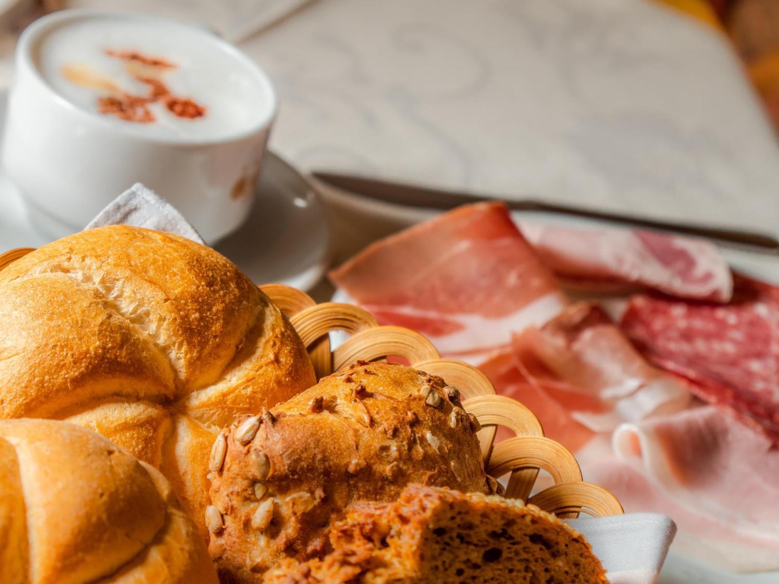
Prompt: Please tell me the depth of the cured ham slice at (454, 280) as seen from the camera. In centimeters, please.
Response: 54.7 cm

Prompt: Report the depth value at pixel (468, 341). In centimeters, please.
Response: 52.0 cm

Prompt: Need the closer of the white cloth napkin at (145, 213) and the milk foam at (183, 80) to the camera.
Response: the white cloth napkin

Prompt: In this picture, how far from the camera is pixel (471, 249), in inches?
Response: 21.7 in

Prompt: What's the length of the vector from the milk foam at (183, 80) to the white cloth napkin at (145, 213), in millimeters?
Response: 88 mm

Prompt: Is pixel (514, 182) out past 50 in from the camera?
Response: no

